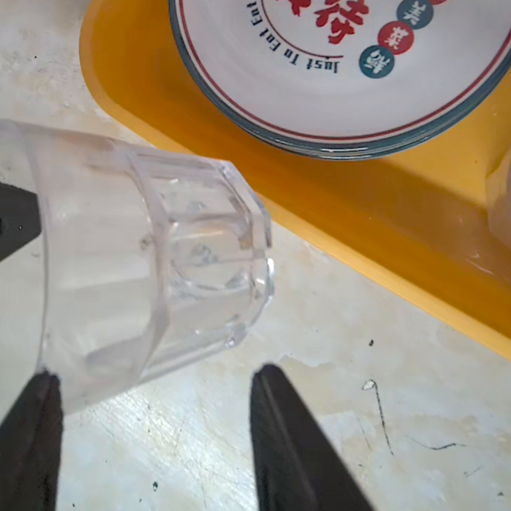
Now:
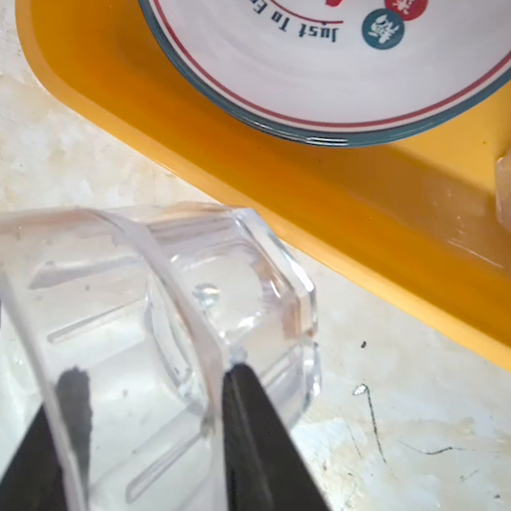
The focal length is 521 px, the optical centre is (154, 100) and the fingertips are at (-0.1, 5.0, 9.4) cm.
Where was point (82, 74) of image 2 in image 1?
[129, 97]
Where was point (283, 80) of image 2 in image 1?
[294, 103]
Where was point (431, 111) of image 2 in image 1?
[417, 124]
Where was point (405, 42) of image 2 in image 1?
[395, 71]
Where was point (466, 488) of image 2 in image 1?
[470, 484]
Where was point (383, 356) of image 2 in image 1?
[389, 354]
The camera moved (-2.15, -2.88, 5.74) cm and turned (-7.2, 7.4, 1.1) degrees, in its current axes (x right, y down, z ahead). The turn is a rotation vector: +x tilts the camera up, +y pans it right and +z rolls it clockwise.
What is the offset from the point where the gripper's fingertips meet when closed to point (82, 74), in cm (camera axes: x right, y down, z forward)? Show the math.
Same point in image 1: (129, 97)
Lens distortion: small
Without the rotation = (129, 97) rotated by (7.2, -7.4, -1.1) degrees = (59, 32)
Parallax in y = 32 - 74 = -42 px
Pixels from centre = 32 - 100 = -68 px
Depth = (focal length * move down - pixels from centre * move ahead) / parallax = (521 * (-2.88) - (-68) * 5.74) / (-42) = (-1500.48 - (-390.32)) / (-42) = -1110.16 / (-42) = 26.4 cm
Right of the camera = (x - centre x) * depth / focal length = (82 - 154) * 26.4 / 521 = -3.6 cm
Down from the camera = (y - centre y) * depth / focal length = (74 - 100) * 26.4 / 521 = -1.3 cm
From the fingertips = (right, down, depth) - fingertips = (-3.6, -1.3, 26.4) - (-0.1, 5.0, 9.4) = (-3.5, -6.3, 17.0) cm
Would closing now pinch that exact spot? no
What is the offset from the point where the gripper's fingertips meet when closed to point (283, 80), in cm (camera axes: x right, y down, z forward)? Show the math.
Same point in image 1: (294, 103)
Lens distortion: small
Without the rotation = (294, 103) rotated by (7.2, -7.4, -1.1) degrees = (224, 36)
Parallax in x = 224 - 283 = -59 px
Pixels from centre = 224 - 154 = 70 px
Depth = (focal length * move right - pixels from centre * move ahead) / parallax = (521 * (-2.15) - 70 * 5.74) / (-59) = (-1120.15 - 401.8) / (-59) = -1521.95 / (-59) = 25.8 cm
Right of the camera = (x - centre x) * depth / focal length = (283 - 154) * 25.8 / 521 = 6.4 cm
Down from the camera = (y - centre y) * depth / focal length = (80 - 100) * 25.8 / 521 = -1.0 cm
From the fingertips = (right, down, depth) - fingertips = (6.4, -1.0, 25.8) - (-0.1, 5.0, 9.4) = (6.5, -6.0, 16.4) cm
Would closing now pinch that exact spot? no
